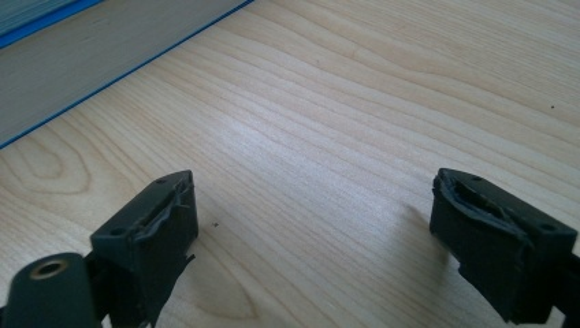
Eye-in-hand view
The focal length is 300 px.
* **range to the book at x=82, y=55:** 12 cm
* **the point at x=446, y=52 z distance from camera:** 14 cm
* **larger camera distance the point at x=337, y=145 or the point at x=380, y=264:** The point at x=337, y=145
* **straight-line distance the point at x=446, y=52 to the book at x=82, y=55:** 16 cm
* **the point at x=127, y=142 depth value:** 12 cm
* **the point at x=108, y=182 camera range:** 11 cm
